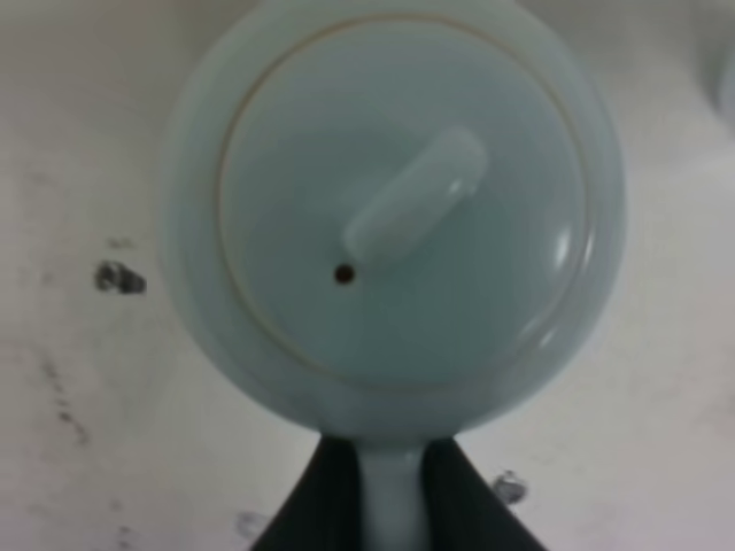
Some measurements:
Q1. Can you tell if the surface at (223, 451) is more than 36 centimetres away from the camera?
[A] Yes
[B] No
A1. B

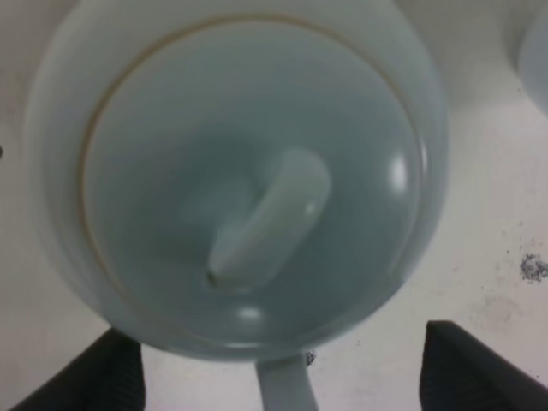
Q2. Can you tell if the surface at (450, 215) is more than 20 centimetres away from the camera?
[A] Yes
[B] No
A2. B

